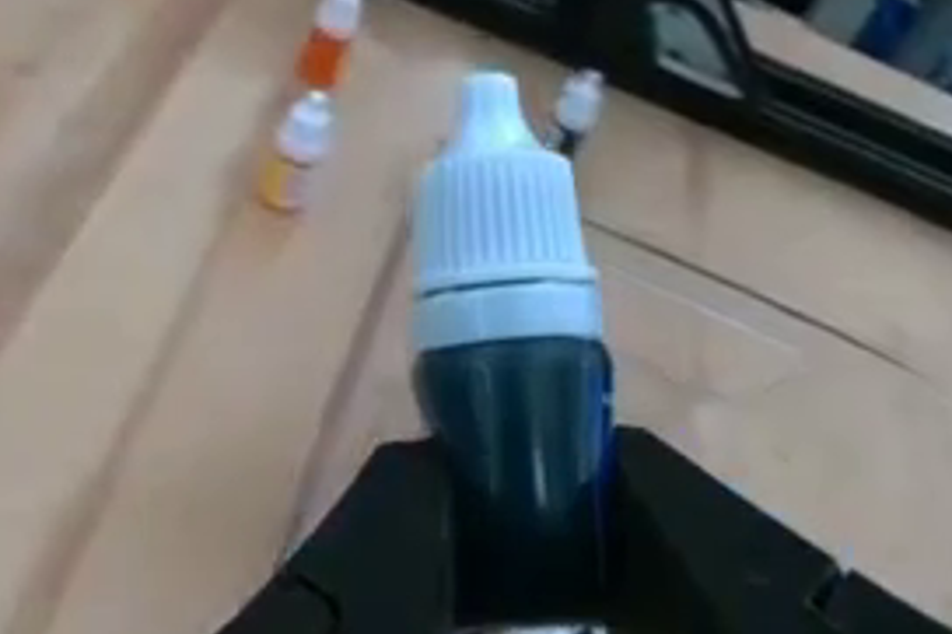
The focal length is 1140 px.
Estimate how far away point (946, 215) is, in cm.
60.0
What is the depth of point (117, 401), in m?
0.329
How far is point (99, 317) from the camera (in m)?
0.349
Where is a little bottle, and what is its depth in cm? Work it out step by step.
Pixel: (309, 127)
Edges: (273, 207), (323, 92)
Size in pixels = sqrt((323 - 273)**2 + (207 - 92)**2) = 125 px
True size ~ 4.7 cm
Depth = focal length * true size / size in pixels = 1140 * 4.7 / 125 = 42.9 cm
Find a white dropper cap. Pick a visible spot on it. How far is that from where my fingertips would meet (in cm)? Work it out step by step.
Where the fingertips would meet: at (519, 478), depth ~ 10.9 cm
White dropper cap: at (502, 271), depth ~ 10.0 cm
Forward = object depth - fingertip depth = 10.0 - 10.9 = -0.9 cm
Right of the fingertips ~ -0.2 cm
Down from the fingertips ~ -2.0 cm
Straight-line distance = sqrt(forward**2 + right**2 + down**2) = sqrt((-0.9)**2 + (-0.2)**2 + (-2.0)**2) = 2.2 cm
